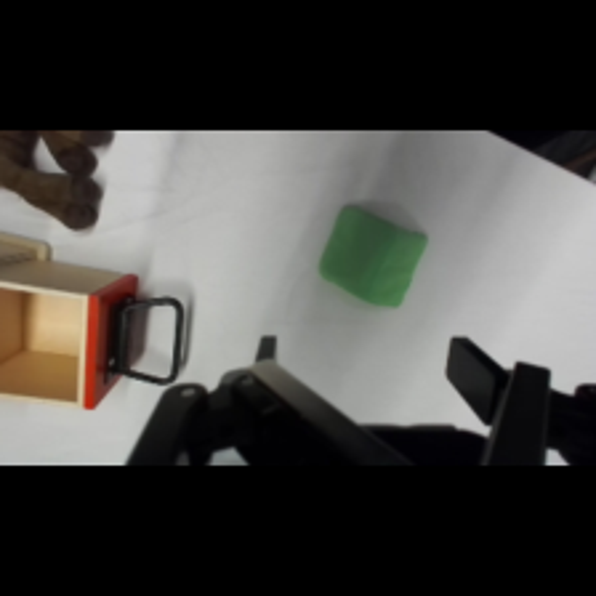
1. If I pad the canvas so the brown toy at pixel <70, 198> ends up centred, which side needs the extra padding, right or left?
left
2. To shift the view from the green block at pixel <368, 256> toward the brown toy, should the camera pan right or left?
left
